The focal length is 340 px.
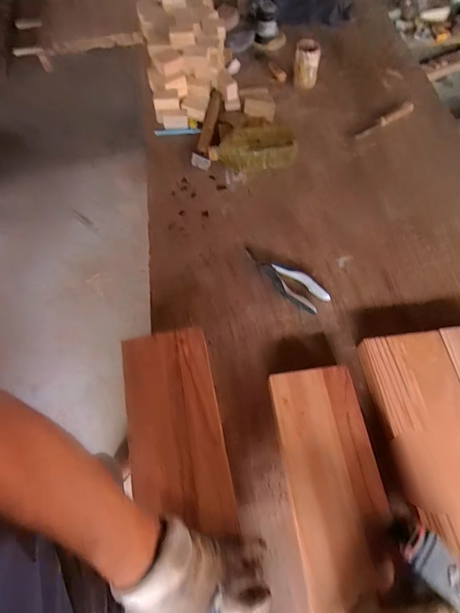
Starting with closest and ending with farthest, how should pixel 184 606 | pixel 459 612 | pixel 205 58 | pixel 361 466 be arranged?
1. pixel 184 606
2. pixel 459 612
3. pixel 361 466
4. pixel 205 58

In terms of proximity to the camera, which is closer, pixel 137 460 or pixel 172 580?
pixel 172 580

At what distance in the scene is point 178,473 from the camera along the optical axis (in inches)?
18.11

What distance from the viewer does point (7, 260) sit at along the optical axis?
1680mm

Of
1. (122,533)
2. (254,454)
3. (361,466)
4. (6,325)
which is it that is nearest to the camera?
(122,533)

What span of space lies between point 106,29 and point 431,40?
185.4cm

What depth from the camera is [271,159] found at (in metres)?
0.812

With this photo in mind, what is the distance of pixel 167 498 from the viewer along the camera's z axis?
44.0 centimetres

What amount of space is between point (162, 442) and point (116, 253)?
135.8cm

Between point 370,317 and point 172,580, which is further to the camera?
point 370,317

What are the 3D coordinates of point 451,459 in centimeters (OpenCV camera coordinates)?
(35.8, 24.7, 54.3)

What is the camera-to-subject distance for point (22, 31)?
2.045 meters

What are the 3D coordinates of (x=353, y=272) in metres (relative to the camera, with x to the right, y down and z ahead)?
(0.260, -0.071, 0.707)

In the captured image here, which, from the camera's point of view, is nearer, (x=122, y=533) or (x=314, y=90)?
(x=122, y=533)

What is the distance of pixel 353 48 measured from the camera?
1.024 metres

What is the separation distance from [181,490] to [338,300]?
442mm

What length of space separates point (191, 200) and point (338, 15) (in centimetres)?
88.3

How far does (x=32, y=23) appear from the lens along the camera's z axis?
2.053m

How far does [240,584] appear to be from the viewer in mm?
383

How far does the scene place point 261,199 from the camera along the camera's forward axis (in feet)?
2.631

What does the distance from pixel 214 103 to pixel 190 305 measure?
1.894 ft

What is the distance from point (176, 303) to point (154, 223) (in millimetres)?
216

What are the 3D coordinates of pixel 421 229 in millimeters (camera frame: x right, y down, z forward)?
(421, -169, 739)
